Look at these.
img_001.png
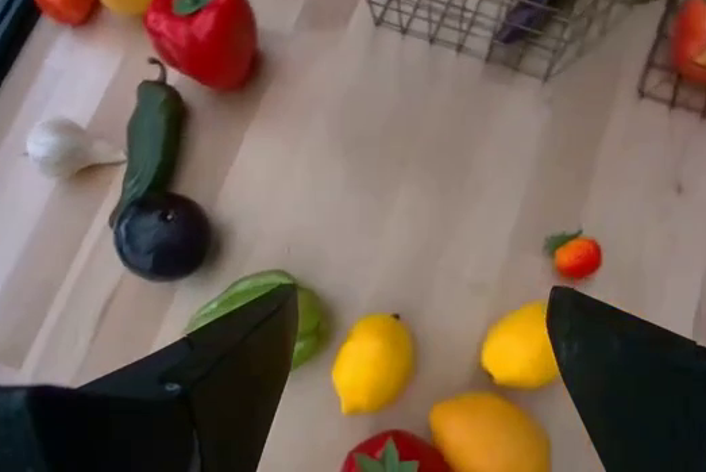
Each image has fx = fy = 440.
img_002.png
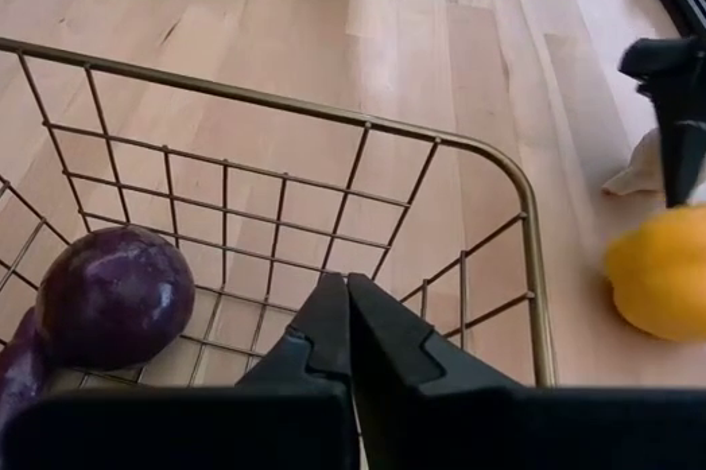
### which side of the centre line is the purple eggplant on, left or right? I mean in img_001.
Right.

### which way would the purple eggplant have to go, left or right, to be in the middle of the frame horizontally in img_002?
Right.

